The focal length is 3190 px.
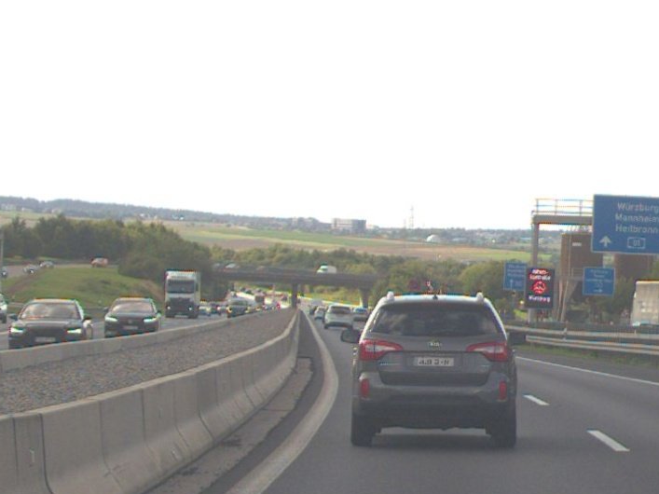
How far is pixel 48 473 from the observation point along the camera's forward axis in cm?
2066

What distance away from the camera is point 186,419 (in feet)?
98.8

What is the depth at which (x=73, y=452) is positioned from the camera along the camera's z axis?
2177cm

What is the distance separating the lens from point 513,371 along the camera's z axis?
1325 inches

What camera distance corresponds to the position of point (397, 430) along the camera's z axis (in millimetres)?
33993
